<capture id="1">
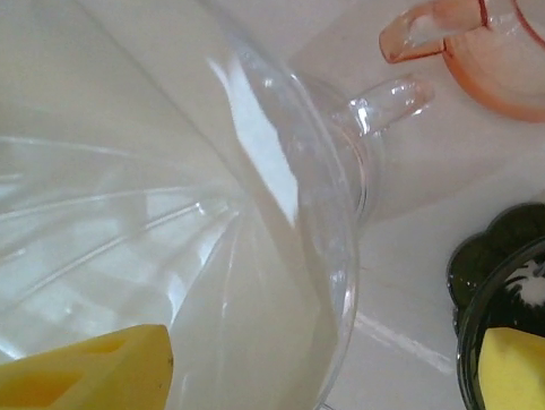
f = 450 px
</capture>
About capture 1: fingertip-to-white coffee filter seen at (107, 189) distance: 190 mm
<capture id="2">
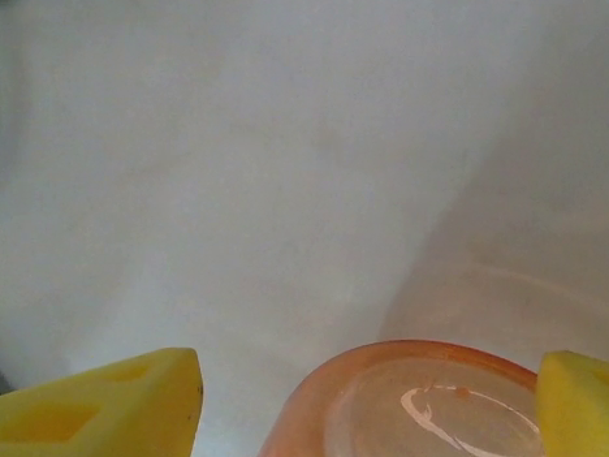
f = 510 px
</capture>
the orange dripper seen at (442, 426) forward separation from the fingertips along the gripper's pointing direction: 20 mm
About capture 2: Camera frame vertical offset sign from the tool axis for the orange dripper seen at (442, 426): Down
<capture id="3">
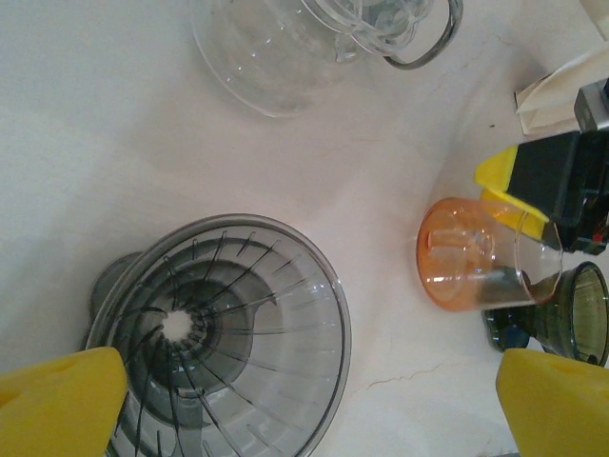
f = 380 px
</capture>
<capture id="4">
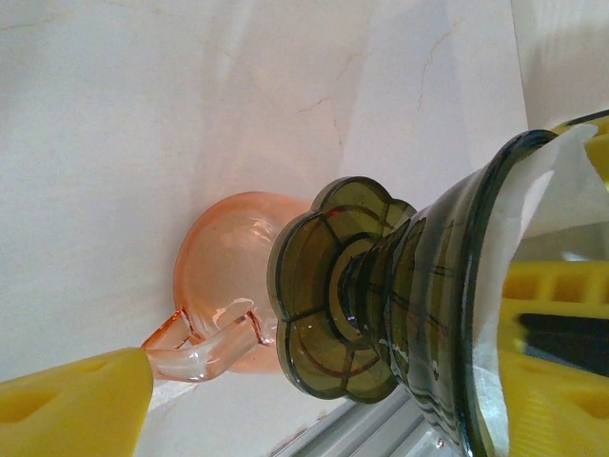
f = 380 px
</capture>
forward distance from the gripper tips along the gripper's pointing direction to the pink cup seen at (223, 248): 120 mm
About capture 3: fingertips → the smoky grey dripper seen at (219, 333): 119 mm
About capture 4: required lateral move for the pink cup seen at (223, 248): Left
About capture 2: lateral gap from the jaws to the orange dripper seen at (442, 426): 19 mm to the right
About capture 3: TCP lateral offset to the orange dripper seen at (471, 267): 133 mm to the right
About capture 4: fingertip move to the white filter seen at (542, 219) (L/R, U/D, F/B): 68 mm to the right, 27 mm up, 31 mm forward
